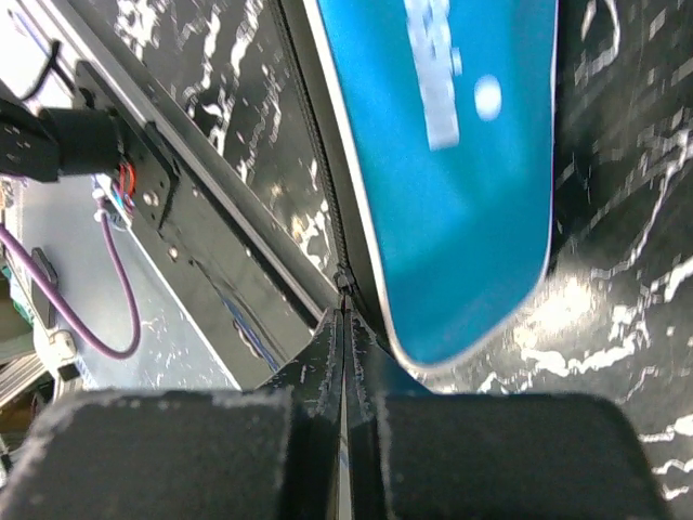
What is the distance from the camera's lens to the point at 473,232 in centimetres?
15.6

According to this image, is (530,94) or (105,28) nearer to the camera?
(530,94)

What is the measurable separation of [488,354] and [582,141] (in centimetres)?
11.7

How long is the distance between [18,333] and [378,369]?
251.5cm

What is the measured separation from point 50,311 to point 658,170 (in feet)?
2.756

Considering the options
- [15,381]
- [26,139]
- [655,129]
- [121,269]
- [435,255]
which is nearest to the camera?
[435,255]

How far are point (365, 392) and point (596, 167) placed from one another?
16.0 cm

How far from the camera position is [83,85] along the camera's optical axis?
439 mm

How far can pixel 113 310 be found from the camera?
1.794 feet

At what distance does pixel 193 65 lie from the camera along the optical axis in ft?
1.104

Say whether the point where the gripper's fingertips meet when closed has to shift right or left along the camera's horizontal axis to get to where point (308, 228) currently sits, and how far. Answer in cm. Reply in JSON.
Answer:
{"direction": "left", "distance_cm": 2.8}

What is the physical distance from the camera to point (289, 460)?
1.44 inches

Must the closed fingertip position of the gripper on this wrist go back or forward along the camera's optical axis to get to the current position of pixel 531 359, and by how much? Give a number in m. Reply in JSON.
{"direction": "forward", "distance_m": 0.069}

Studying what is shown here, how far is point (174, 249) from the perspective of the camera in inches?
15.97

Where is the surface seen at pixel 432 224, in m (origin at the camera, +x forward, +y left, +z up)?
(0.142, -0.027, 0.013)

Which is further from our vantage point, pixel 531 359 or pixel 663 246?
pixel 531 359

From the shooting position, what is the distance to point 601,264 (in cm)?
18.9

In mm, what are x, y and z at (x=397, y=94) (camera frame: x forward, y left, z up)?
(125, -14, 50)

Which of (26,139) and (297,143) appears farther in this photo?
(26,139)

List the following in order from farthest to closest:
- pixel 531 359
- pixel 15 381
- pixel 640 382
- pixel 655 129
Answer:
1. pixel 15 381
2. pixel 531 359
3. pixel 640 382
4. pixel 655 129

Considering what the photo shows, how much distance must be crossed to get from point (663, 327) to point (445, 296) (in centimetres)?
10.4

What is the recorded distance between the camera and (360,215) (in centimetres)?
12.6

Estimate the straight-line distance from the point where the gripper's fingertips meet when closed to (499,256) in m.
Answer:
0.069

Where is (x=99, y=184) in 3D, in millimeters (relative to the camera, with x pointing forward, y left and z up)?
(492, 295, 94)

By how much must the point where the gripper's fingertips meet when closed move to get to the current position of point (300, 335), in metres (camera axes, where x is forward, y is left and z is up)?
(0.177, 0.037, -0.035)

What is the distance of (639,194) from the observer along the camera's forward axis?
0.174 metres
